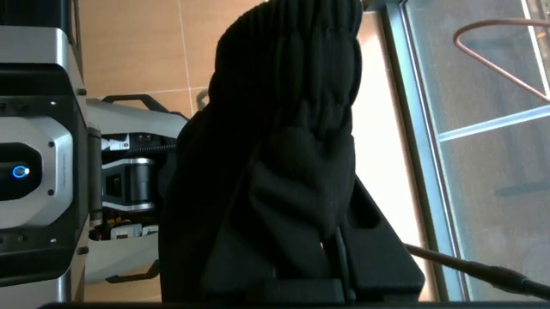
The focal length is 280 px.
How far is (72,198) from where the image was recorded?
0.362m

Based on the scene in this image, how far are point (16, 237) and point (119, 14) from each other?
1104 mm

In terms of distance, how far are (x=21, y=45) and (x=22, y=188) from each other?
0.182 meters

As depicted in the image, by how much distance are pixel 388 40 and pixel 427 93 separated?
30.2 centimetres

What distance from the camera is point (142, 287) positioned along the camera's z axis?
102.3cm

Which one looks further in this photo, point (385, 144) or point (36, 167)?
point (385, 144)

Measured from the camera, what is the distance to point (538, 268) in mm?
938

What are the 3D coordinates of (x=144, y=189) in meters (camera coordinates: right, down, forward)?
(-0.410, 0.109, 0.899)

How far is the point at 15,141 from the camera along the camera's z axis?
34.5cm

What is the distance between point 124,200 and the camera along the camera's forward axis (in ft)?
2.848

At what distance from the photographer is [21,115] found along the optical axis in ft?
1.172

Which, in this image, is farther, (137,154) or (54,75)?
(137,154)

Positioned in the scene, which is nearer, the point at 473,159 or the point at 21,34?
the point at 21,34

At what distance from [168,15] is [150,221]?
2.794 feet

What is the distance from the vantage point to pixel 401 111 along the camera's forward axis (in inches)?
47.98

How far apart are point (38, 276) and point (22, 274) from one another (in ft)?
0.060

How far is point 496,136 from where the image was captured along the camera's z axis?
3.331 ft

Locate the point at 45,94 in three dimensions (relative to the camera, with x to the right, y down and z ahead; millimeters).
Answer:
(-304, -83, 369)

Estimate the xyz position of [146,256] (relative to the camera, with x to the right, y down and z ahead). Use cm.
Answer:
(-39.0, 31.6, 86.5)

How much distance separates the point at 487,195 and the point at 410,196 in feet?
0.944

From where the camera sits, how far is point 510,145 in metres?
0.966
